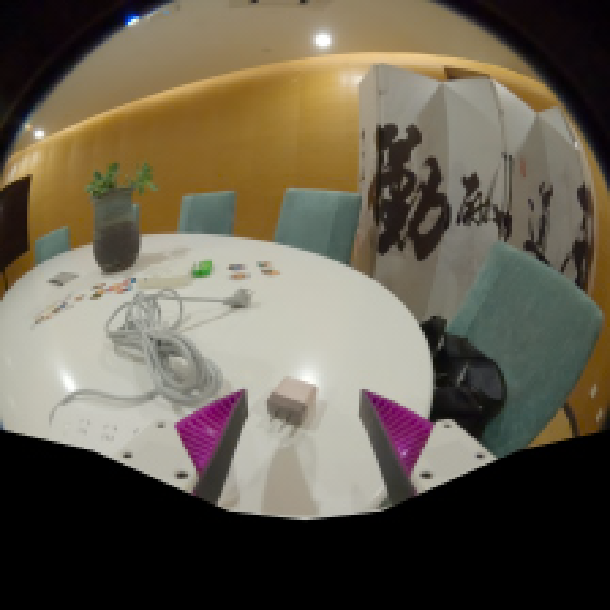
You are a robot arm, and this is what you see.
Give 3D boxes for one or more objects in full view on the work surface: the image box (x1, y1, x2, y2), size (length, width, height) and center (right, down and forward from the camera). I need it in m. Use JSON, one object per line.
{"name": "beige power adapter", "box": [267, 376, 316, 425], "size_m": [0.044, 0.037, 0.029], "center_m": [-0.013, 0.101, 0.238]}

